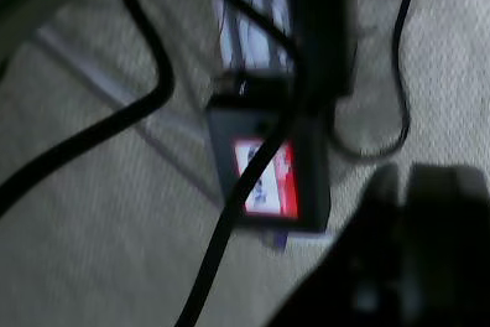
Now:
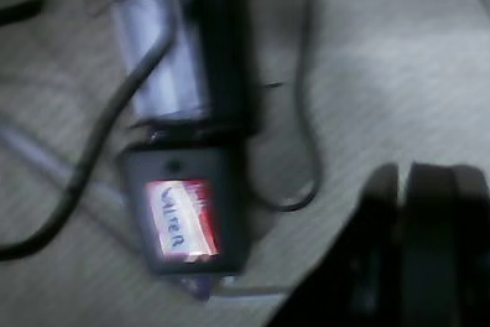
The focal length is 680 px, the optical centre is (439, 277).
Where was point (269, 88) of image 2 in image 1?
[363, 37]
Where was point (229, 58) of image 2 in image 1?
[324, 18]
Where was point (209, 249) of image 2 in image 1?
[289, 206]
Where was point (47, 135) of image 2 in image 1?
[124, 61]
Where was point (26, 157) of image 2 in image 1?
[102, 82]
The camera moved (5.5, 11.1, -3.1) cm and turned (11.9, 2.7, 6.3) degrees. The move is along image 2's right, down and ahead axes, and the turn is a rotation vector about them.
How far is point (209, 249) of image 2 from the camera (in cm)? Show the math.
Same point in image 1: (289, 206)
Lens distortion: small
With the camera's turn undone = (289, 206) rotated by (-11.9, -2.7, -6.3) degrees = (255, 366)
Disparity in y = 366 − 249 = 117 px
Pixels from centre = 366 − 277 = 89 px
Depth = (focal length × move down − pixels from centre × move ahead) ÷ disparity = (680 × 11.1 − 89 × (-3.1)) ÷ 117 = (7548 − (-275.9)) ÷ 117 = 7823.9 ÷ 117 = 66.9 cm
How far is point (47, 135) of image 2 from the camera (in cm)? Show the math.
Same point in image 1: (124, 61)
Lens distortion: small
With the camera's turn undone = (124, 61) rotated by (-11.9, -2.7, -6.3) degrees = (83, 242)
Disparity in y = 242 − 135 = 107 px
Pixels from centre = 242 − 277 = -35 px
Depth = (focal length × move down − pixels from centre × move ahead) ÷ disparity = (680 × 11.1 − (-35) × (-3.1)) ÷ 107 = (7548 − 108.5) ÷ 107 = 7439.5 ÷ 107 = 69.5 cm
